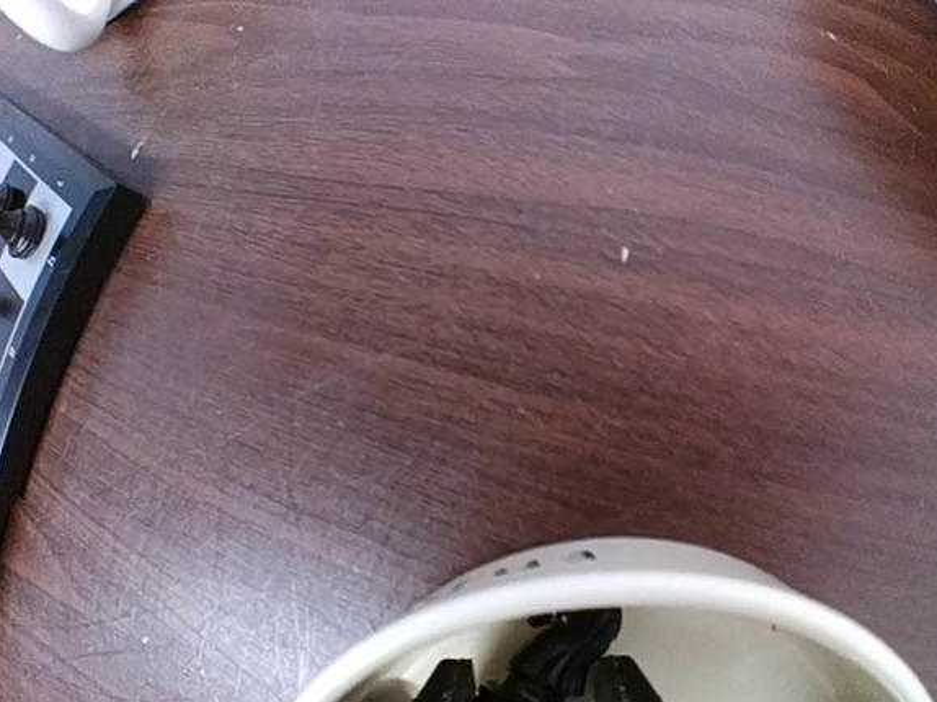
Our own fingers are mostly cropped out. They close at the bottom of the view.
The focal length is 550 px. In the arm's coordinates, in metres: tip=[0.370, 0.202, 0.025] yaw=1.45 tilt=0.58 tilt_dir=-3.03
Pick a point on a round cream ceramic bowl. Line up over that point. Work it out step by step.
Round cream ceramic bowl: at (768, 676)
Where the gripper would land: (537, 679)
Error right in the picture ≈ 0.046 m
Error up in the picture ≈ -0.005 m
Picture right, in the arm's axes = (cos(yaw), sin(yaw)) = (cos(1.45), sin(1.45)) = (0.121, 0.993)
Picture up, in the arm's axes = (-sin(yaw), cos(yaw)) = (-0.993, 0.121)
Move = error right × picture right + error up × picture up = 0.046 × (0.121, 0.993) + (-0.005) × (-0.993, 0.121) = (0.011, 0.045) m
New position = tip + move = (0.370, 0.202) + (0.011, 0.045) = (0.381, 0.247) m
Length of the move = √(0.011² + 0.045²) = 0.046 m
Lined up before moving (within 0.02 m)? 0.046 ≥ 0.02, so no
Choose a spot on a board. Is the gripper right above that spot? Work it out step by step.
Board: at (49, 289)
Where the gripper would land: (537, 679)
Error right in the picture ≈ -0.142 m
Error up in the picture ≈ 0.089 m
Picture right, in the arm's axes = (cos(yaw), sin(yaw)) = (cos(1.45), sin(1.45)) = (0.121, 0.993)
Picture up, in the arm's axes = (-sin(yaw), cos(yaw)) = (-0.993, 0.121)
Move = error right × picture right + error up × picture up = -0.142 × (0.121, 0.993) + 0.089 × (-0.993, 0.121) = (-0.106, -0.130) m
New position = tip + move = (0.370, 0.202) + (-0.106, -0.130) = (0.264, 0.072) m
Length of the move = √((-0.106)² + (-0.130)²) = 0.168 m
Lined up (within 0.02 m)? 0.168 ≥ 0.02, so no
